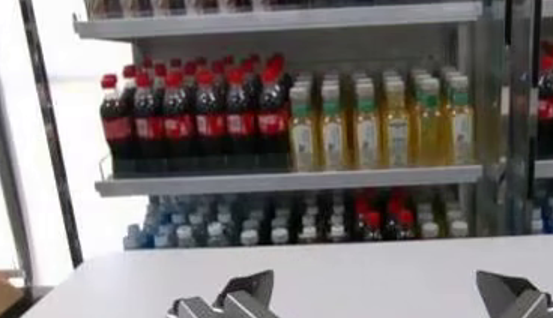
Query: How far from the camera would you say the spot at (x=498, y=179) is? I need it in centimeters. A rough figure will do.
Result: 100cm.
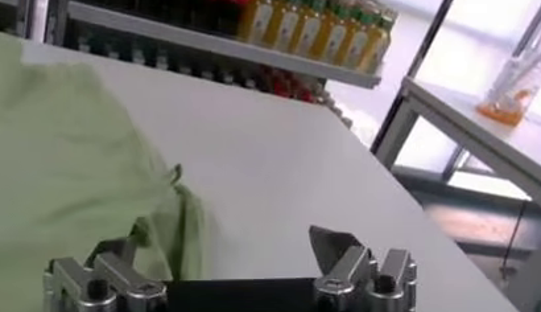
Query: How far from the camera would you say the spot at (x=477, y=228) is? I need it in centimeters. A rough figure will do.
Result: 240cm.
